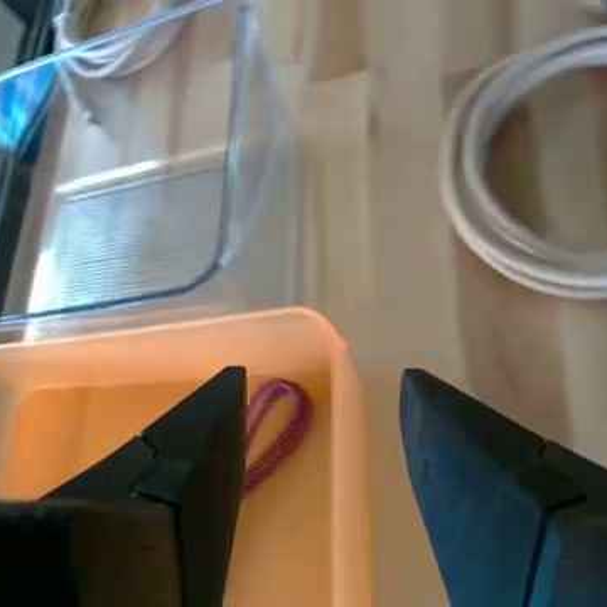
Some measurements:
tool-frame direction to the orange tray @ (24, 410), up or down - down
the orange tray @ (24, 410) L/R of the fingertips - left
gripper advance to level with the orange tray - 8.6 inches
